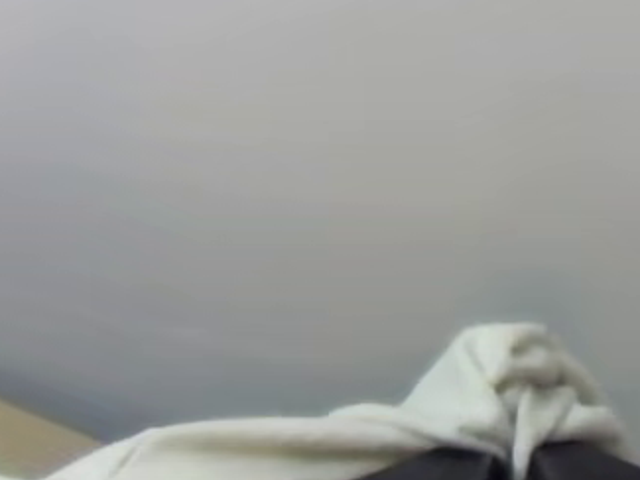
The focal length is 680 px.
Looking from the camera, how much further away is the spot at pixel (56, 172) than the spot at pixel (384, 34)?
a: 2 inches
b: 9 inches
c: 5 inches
c
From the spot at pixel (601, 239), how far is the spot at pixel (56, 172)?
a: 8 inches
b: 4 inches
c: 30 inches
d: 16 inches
d
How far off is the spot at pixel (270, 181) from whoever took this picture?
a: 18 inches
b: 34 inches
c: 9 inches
a
